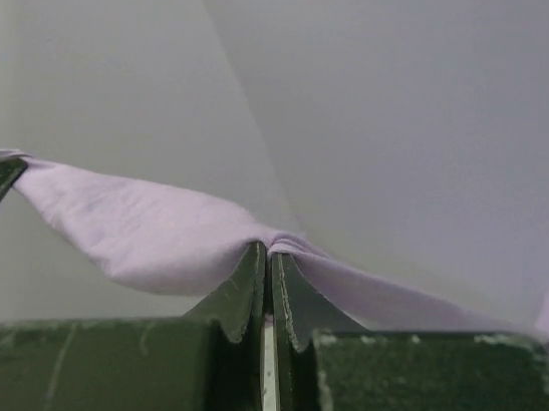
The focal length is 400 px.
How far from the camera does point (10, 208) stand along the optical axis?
0.628 meters

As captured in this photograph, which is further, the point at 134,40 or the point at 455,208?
the point at 134,40

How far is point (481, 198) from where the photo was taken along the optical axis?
0.526 metres

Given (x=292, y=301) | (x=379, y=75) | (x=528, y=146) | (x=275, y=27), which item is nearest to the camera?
(x=292, y=301)

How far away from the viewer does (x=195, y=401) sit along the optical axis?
0.105 ft

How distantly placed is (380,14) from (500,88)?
165mm

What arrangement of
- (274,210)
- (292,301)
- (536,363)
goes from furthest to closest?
(274,210), (292,301), (536,363)

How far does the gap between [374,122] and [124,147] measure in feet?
1.435

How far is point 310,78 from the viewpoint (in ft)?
2.131

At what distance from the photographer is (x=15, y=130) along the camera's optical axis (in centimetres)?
60.5

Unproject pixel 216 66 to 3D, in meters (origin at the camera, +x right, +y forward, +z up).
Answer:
(-0.115, 0.773, 0.273)

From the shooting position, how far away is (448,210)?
588 mm

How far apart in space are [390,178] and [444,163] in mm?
114

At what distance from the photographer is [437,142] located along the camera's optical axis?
528 mm

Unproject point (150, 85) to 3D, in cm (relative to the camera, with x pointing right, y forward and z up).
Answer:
(-22.5, 70.8, 21.7)

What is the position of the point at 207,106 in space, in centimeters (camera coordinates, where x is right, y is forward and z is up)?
(-13.4, 78.3, 19.6)

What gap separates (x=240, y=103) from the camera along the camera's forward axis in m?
0.824

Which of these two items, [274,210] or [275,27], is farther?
[274,210]

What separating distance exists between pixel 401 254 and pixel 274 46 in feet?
1.460

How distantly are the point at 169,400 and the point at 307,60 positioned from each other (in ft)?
2.132

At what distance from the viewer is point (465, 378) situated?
30mm

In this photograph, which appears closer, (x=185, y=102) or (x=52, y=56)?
(x=52, y=56)

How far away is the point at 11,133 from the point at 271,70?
0.439 m
